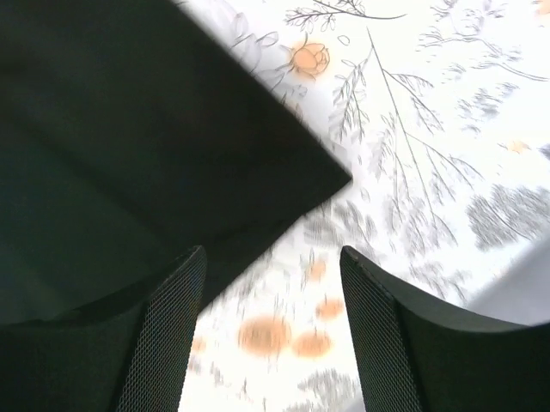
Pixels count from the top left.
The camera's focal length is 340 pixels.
Looking through the camera, the spot at [463, 293] is about 0.263 metres away.
The spot at [324, 173] sits 0.209 metres from the camera.
The camera is separated from the spot at [96, 136] by 0.186 metres.
The depth of the spot at [243, 64] is 0.179 metres.
